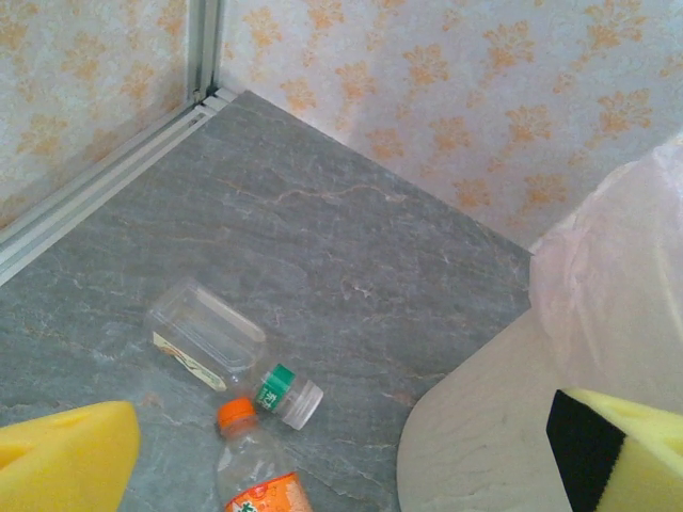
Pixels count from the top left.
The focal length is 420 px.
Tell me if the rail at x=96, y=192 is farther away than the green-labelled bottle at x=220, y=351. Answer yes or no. Yes
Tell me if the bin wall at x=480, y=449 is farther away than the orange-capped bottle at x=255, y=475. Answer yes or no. No
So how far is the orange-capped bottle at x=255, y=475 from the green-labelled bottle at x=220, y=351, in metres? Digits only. 0.099
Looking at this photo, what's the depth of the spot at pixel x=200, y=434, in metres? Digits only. 0.355
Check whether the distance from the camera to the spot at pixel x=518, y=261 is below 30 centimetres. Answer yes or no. No
